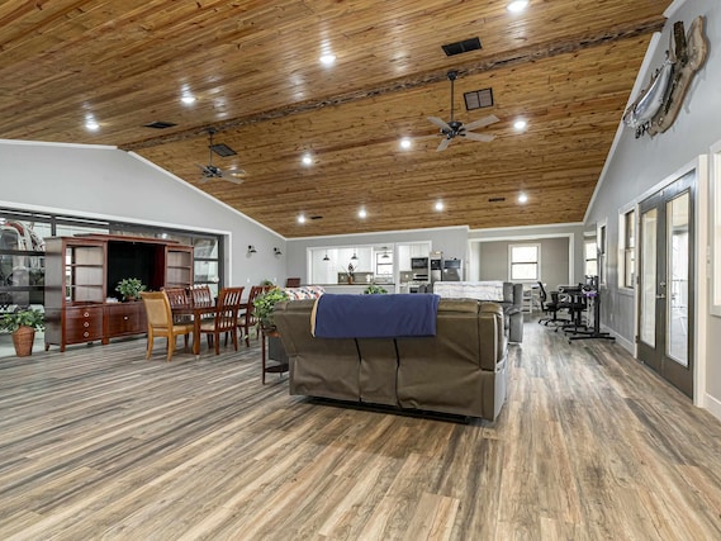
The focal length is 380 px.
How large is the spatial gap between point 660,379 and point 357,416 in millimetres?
3296

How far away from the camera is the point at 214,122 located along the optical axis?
20.4ft

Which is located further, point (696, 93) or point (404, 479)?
point (696, 93)

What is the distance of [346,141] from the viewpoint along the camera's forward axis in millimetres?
6739

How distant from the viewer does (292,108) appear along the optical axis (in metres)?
5.85

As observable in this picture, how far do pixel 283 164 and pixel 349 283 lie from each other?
5971 millimetres

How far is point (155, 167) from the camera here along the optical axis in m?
8.11

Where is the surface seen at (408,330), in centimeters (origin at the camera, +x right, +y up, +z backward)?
(34, -42, -268)

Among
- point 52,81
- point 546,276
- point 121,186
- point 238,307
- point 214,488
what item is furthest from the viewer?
point 546,276

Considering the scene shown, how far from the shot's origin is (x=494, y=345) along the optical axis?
8.50 feet

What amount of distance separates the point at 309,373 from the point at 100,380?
102 inches

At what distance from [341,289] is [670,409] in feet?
30.6

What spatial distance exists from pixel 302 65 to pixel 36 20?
2.37 m

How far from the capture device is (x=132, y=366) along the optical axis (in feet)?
15.9

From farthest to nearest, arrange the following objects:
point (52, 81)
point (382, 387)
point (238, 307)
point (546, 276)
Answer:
point (546, 276) > point (238, 307) > point (52, 81) > point (382, 387)

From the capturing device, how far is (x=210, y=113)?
5785 millimetres

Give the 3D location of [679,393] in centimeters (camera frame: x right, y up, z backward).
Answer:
(294, -113, -348)

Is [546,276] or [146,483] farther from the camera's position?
[546,276]

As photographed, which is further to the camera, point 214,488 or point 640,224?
point 640,224

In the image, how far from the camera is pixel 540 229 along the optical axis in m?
10.3

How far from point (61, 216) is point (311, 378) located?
20.0 ft

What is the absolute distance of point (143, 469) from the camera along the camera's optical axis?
2238 mm

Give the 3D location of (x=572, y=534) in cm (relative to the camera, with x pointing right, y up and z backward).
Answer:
(89, -111, -160)
